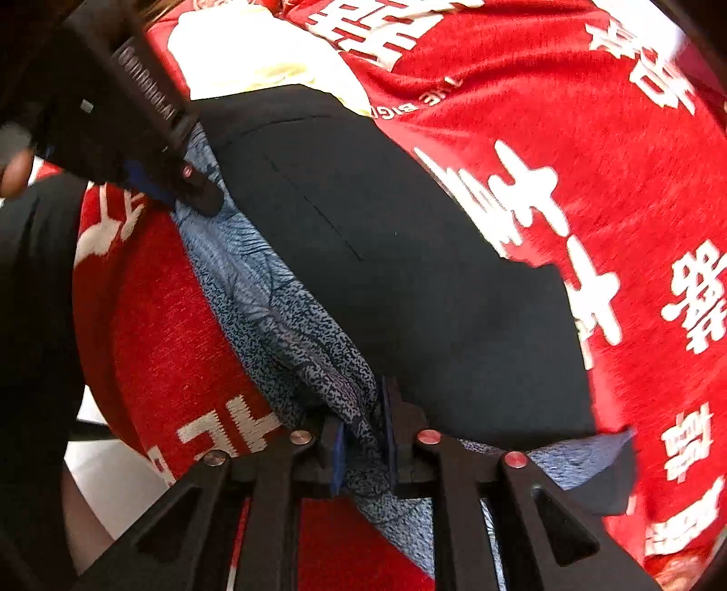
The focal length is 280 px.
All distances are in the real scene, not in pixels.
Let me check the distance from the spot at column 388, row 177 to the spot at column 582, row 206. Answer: around 32.6 cm
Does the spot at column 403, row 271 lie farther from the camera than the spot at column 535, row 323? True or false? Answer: false
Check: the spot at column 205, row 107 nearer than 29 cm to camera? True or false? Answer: true
